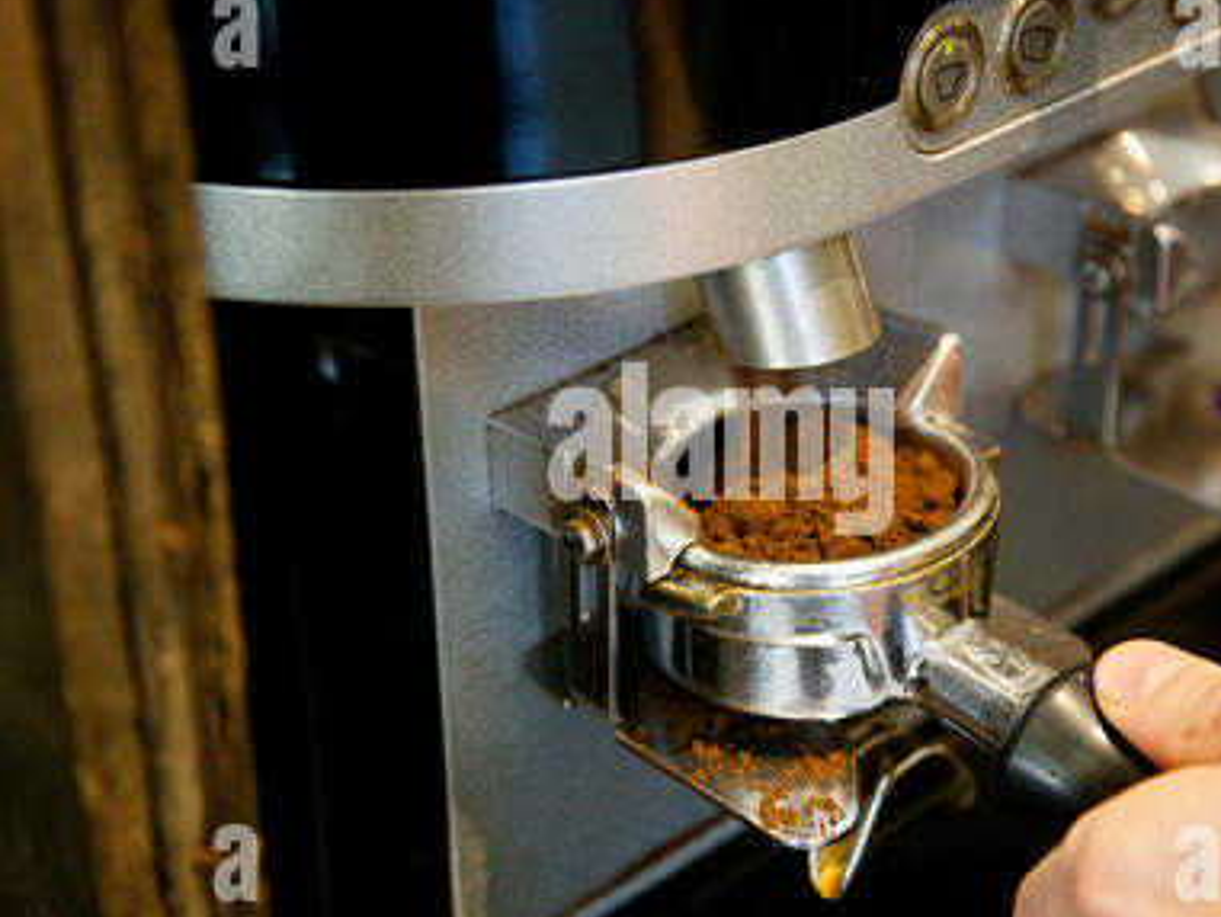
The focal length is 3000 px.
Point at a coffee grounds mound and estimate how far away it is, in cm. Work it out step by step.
Position in the image: (818, 517)
Endpoints: (703, 540), (963, 485)
Span in the image = sqrt((963 - 703)^2 + (540 - 485)^2) = 266 px
Actual span ≈ 5.2 cm
Distance = focal length * actual span / span in the image = 3000 * 5.2 / 266 = 58.6 cm
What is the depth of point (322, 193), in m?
0.513
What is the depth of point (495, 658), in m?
0.618
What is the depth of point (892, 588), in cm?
56.6
